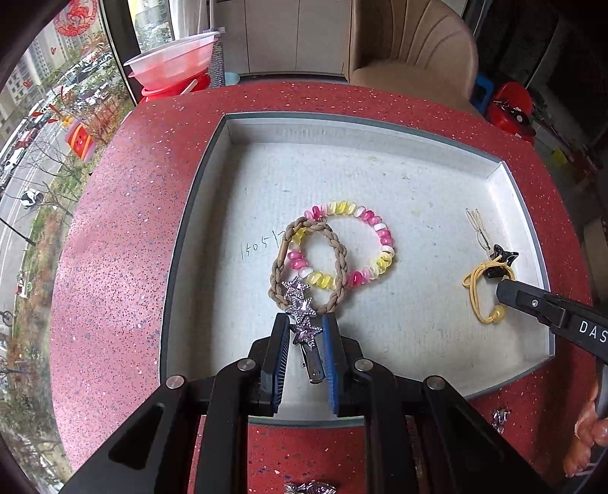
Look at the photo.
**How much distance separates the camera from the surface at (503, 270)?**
approximately 0.148m

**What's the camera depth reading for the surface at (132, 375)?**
approximately 0.117m

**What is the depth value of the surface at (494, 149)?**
approximately 0.241m

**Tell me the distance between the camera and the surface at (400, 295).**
approximately 0.148m

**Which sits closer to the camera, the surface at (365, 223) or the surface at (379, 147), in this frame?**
the surface at (365, 223)

